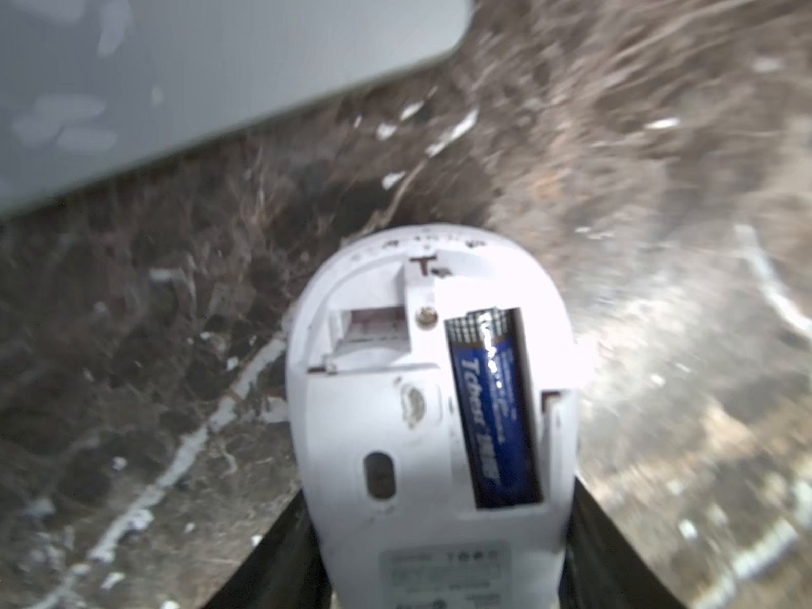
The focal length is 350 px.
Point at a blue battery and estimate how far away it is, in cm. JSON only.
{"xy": [491, 414], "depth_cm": 6.7}
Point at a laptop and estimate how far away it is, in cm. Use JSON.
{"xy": [173, 74], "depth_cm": 9.7}
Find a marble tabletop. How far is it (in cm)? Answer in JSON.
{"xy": [706, 261], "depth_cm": 10.5}
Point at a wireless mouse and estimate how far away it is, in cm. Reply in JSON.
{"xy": [417, 420], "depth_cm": 6.7}
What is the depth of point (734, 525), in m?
0.12
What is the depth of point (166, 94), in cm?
9.9
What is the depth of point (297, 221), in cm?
10.6
